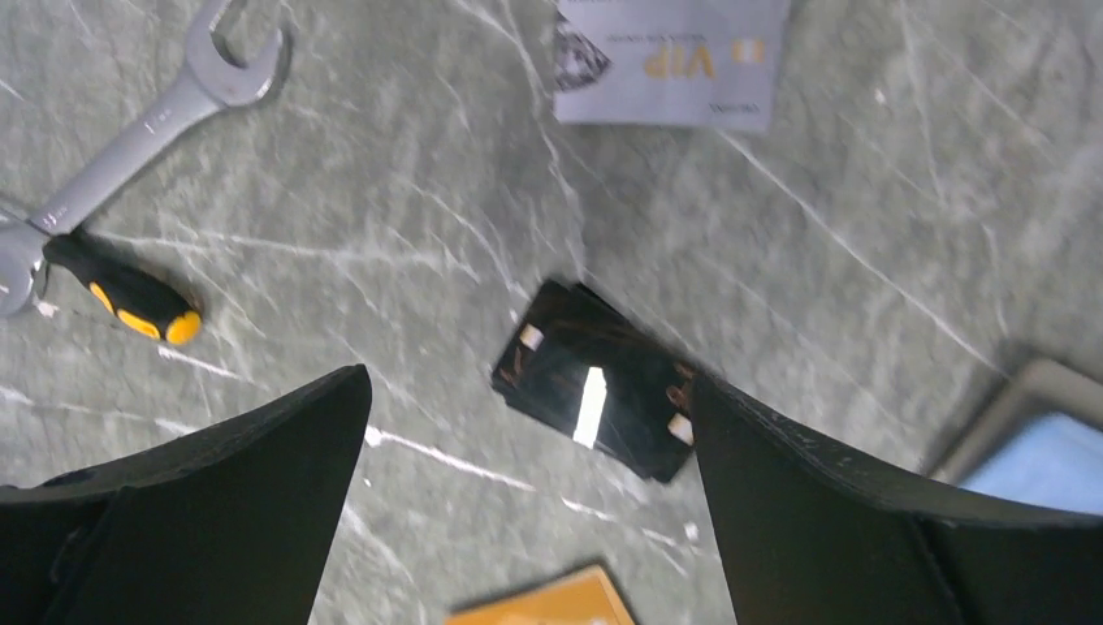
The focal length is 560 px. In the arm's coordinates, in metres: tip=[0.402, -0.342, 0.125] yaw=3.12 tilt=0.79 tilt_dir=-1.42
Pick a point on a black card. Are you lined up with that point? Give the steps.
Black card: at (596, 380)
Going straight down, the gripper lands at: (577, 330)
Gap right in the image ≈ 0.008 m
Gap up in the image ≈ -0.023 m
Image right, in the arm's axes = (cos(yaw), sin(yaw)) = (cos(3.12), sin(3.12)) = (-1.000, 0.022)
Image up, in the arm's axes = (-sin(yaw), cos(yaw)) = (-0.022, -1.000)
Move = gap right × image right + gap up × image up = 0.008 × (-1.000, 0.022) + (-0.023) × (-0.022, -1.000) = (-0.007, 0.023) m
Target = tip + move = (0.402, -0.342) + (-0.007, 0.023) = (0.395, -0.319) m
Length of the move = √((-0.007)² + 0.023²) = 0.024 m
Lined up (within 0.02 m)? 0.024 ≥ 0.02, so no
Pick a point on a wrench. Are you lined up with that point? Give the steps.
Wrench: at (158, 124)
Going straight down, the gripper lands at: (577, 330)
Gap right in the image ≈ -0.202 m
Gap up in the image ≈ 0.094 m
Image right, in the arm's axes = (cos(yaw), sin(yaw)) = (cos(3.12), sin(3.12)) = (-1.000, 0.022)
Image up, in the arm's axes = (-sin(yaw), cos(yaw)) = (-0.022, -1.000)
Move = gap right × image right + gap up × image up = -0.202 × (-1.000, 0.022) + 0.094 × (-0.022, -1.000) = (0.200, -0.098) m
Target = tip + move = (0.402, -0.342) + (0.200, -0.098) = (0.602, -0.440) m
Length of the move = √(0.200² + (-0.098)²) = 0.223 m
Lined up (within 0.02 m)? 0.223 ≥ 0.02, so no
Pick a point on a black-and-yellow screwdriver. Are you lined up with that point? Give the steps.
Black-and-yellow screwdriver: at (132, 294)
Going straight down, the gripper lands at: (577, 330)
Gap right in the image ≈ -0.211 m
Gap up in the image ≈ 0.012 m
Image right, in the arm's axes = (cos(yaw), sin(yaw)) = (cos(3.12), sin(3.12)) = (-1.000, 0.022)
Image up, in the arm's axes = (-sin(yaw), cos(yaw)) = (-0.022, -1.000)
Move = gap right × image right + gap up × image up = -0.211 × (-1.000, 0.022) + 0.012 × (-0.022, -1.000) = (0.211, -0.017) m
Target = tip + move = (0.402, -0.342) + (0.211, -0.017) = (0.613, -0.359) m
Length of the move = √(0.211² + (-0.017)²) = 0.212 m
Lined up (within 0.02 m)? 0.212 ≥ 0.02, so no
